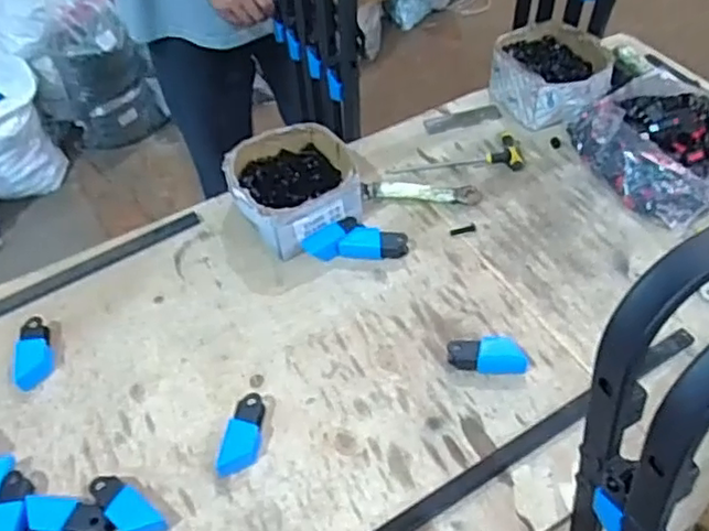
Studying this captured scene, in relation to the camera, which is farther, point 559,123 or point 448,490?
point 559,123

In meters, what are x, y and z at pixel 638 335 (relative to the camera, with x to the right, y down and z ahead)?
(0.198, 0.049, 0.476)

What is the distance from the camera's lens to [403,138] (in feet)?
3.694

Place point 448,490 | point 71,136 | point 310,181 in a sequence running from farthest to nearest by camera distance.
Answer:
1. point 71,136
2. point 310,181
3. point 448,490

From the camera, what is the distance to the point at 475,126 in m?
1.152

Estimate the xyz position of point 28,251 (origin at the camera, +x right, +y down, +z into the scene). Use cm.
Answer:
(-104.8, -4.4, 232.7)

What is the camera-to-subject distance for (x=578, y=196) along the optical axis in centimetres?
102.1

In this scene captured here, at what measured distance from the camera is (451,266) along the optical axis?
0.922 m

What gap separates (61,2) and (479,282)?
2.085 metres

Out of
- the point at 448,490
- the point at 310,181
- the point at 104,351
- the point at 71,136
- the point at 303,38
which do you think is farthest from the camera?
the point at 71,136

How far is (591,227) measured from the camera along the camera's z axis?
967 millimetres

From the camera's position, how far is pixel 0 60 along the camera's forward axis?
246.5 cm

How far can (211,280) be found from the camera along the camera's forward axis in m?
0.936

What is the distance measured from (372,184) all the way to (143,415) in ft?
1.474

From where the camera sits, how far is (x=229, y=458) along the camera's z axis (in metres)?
0.734

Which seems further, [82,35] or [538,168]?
[82,35]

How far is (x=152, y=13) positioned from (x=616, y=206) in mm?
938

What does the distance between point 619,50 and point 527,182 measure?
17.38 inches

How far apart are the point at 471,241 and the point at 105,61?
6.262ft

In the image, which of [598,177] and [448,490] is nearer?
[448,490]

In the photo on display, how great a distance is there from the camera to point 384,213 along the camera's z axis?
1.006 meters

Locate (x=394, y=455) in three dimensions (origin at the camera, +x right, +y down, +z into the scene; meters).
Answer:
(0.042, 0.200, 0.737)

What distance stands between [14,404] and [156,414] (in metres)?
0.168
